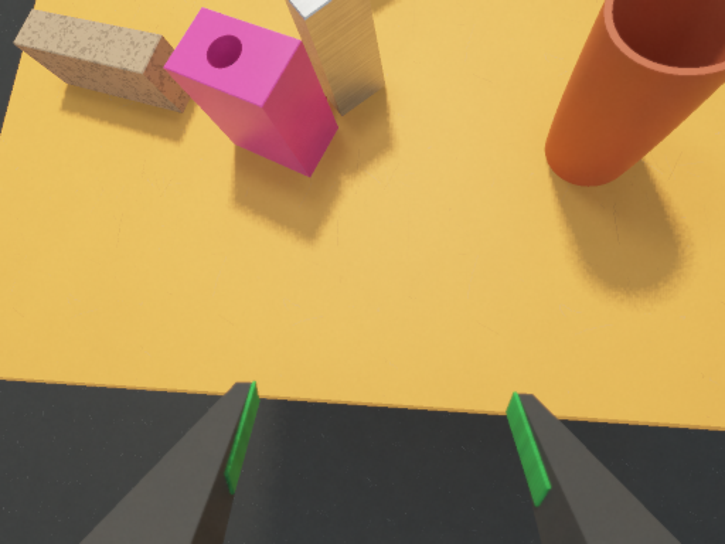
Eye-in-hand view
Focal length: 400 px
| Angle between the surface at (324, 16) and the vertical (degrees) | 1 |
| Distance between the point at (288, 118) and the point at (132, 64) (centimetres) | 13.1 |
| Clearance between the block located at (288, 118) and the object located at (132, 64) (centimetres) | 5.3 |
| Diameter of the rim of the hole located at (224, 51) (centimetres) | 2.0 |
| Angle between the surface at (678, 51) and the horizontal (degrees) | 89 |
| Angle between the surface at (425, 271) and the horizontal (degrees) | 0 |
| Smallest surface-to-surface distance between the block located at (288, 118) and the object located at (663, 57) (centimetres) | 13.2 |
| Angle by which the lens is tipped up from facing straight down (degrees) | 16 |
